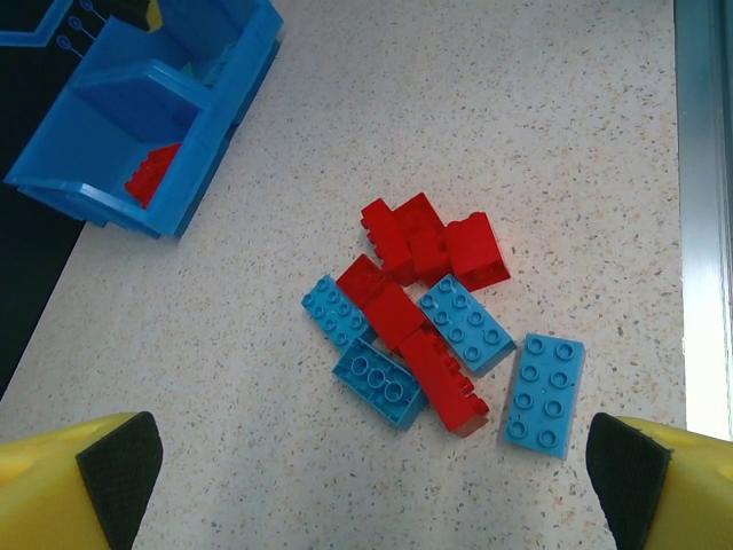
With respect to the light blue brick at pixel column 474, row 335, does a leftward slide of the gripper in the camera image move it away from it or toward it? away from it
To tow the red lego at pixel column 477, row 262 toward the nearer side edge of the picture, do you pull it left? no
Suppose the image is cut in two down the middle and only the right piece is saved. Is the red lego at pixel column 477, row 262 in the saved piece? yes
